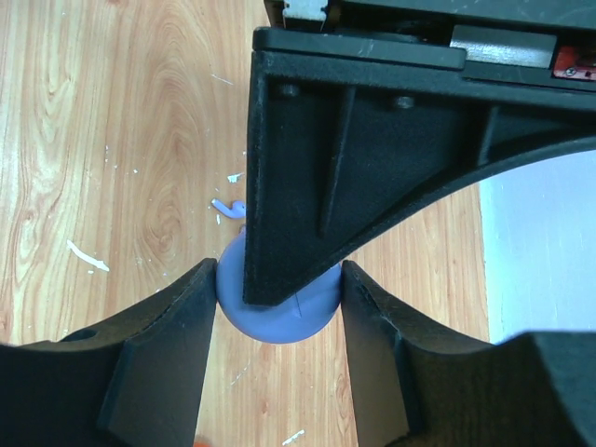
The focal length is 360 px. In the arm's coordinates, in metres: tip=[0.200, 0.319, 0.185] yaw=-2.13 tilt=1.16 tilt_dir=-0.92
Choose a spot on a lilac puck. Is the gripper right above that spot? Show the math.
Lilac puck: pixel (279, 327)
Where the gripper would land: (148, 273)
Error right in the image ≈ -0.006 m (as if seen from straight overhead; perspective puts the point's pixel right of the landing spot)
Error up in the image ≈ -0.022 m
Image right, in the arm's axes = (cos(yaw), sin(yaw)) = (cos(-2.13), sin(-2.13)) = (-0.531, -0.848)
Image up, in the arm's axes = (-sin(yaw), cos(yaw)) = (0.848, -0.531)
Move = error right · image right + error up · image up = -0.006 · (-0.531, -0.848) + (-0.022) · (0.848, -0.531) = (-0.015, 0.017) m
Goal = tip + move = (0.200, 0.319) + (-0.015, 0.017) = (0.185, 0.336) m
Distance to move = √((-0.015)² + 0.017²) = 0.023 m
Lined up (within 0.02 m)? 0.023 ≥ 0.02, so no
